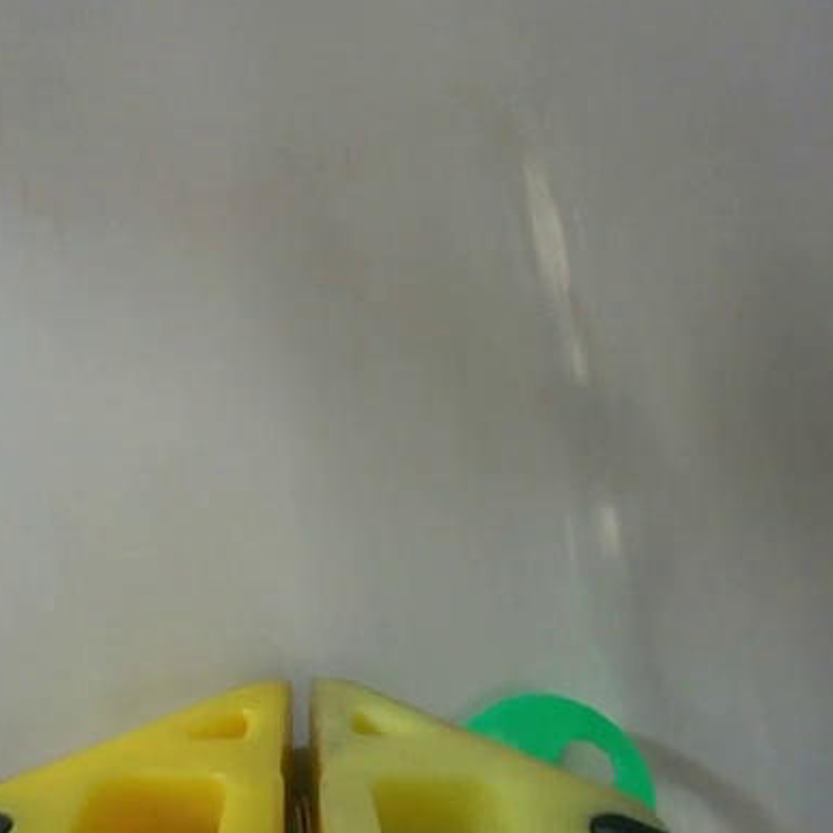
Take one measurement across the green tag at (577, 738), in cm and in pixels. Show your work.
Real size: about 2.1 cm
Opposite edges: (491, 701), (649, 770)
Size in pixels = sqrt((649 - 491)^2 + (770 - 701)^2) = 172 px
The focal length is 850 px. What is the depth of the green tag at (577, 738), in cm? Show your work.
Depth = focal length * real size / size in pixels = 850 * 2.1 / 172 = 10.4 cm
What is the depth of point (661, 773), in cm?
10.2
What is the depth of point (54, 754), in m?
0.091
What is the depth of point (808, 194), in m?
0.117
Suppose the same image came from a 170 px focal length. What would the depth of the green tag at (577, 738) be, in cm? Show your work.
Depth = focal length * real size / size in pixels = 170 * 2.1 / 172 = 2.1 cm
